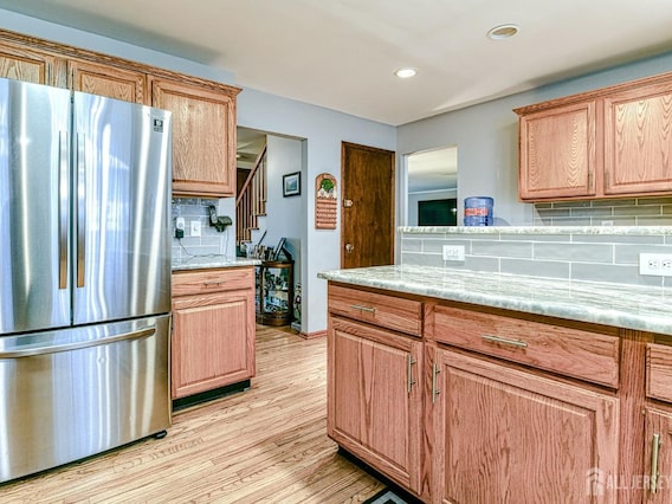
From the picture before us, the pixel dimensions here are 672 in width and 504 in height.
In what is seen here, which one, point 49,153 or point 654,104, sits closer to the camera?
point 49,153

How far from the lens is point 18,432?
66.9 inches

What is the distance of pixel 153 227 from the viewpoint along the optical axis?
6.73 ft

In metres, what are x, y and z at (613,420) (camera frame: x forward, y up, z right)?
(1.00, -0.44, 0.72)

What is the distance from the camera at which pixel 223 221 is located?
123 inches

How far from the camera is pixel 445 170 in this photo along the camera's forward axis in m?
8.69

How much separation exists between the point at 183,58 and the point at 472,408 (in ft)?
10.2

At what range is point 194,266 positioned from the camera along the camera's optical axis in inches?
92.9

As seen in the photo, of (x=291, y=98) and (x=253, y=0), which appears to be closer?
(x=253, y=0)

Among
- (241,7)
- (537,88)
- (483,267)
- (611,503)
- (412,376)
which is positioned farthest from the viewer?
(537,88)

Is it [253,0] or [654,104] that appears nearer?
[253,0]

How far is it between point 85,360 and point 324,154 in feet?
10.2

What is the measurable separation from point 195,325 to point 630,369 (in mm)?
2192

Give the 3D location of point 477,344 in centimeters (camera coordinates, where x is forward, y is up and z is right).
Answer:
(128, -31, 47)

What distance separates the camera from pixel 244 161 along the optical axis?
7.23 metres

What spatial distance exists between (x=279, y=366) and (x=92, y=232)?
1.94 metres

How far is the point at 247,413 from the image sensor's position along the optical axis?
242 centimetres

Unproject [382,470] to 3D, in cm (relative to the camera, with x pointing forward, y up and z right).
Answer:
(162, -93, 20)

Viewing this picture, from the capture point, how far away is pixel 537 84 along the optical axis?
357 cm

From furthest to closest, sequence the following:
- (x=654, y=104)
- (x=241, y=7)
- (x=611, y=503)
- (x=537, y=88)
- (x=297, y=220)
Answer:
(x=297, y=220)
(x=537, y=88)
(x=654, y=104)
(x=241, y=7)
(x=611, y=503)

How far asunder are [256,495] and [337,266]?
2914mm

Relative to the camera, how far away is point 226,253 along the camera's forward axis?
324 cm

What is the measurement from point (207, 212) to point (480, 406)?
8.45 feet
